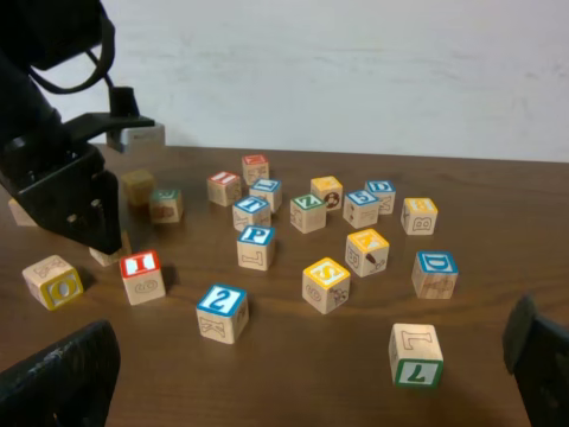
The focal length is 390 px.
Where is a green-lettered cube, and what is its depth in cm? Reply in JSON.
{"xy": [414, 344], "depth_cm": 25.6}
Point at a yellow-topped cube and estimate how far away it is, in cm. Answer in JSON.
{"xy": [325, 276], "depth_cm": 31.2}
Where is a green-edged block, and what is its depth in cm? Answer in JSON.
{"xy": [420, 371], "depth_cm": 25.6}
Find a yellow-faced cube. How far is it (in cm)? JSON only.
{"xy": [51, 276], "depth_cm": 31.0}
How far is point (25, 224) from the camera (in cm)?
42.1
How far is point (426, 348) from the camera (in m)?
0.25
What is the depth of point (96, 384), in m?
0.08
